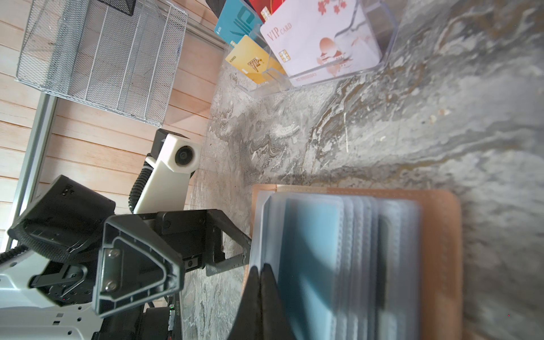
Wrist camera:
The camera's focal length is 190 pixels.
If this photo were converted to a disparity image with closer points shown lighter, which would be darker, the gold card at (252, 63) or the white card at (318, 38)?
The gold card

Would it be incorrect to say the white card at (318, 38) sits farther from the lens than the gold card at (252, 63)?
Yes

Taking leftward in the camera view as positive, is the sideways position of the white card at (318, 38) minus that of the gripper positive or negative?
Negative

